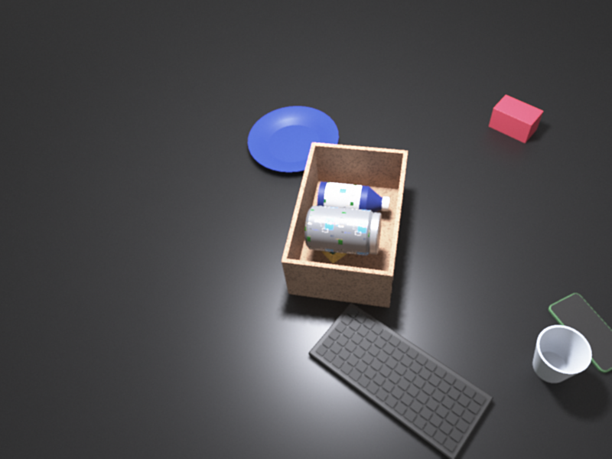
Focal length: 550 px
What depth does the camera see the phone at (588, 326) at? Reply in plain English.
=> The distance between the camera and the phone at (588, 326) comes out to 989mm.
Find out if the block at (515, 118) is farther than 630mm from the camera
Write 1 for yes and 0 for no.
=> 1
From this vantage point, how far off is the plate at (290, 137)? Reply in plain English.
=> In camera coordinates, the plate at (290, 137) has a depth of 1331mm.
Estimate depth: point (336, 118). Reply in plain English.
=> The distance between the lens and point (336, 118) is 1361mm.
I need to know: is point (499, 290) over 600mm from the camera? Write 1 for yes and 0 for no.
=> 1
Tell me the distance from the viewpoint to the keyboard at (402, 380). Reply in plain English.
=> From the viewpoint of this photo, the keyboard at (402, 380) is 949mm away.
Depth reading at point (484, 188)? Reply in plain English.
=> Point (484, 188) sits 1199mm from the camera.
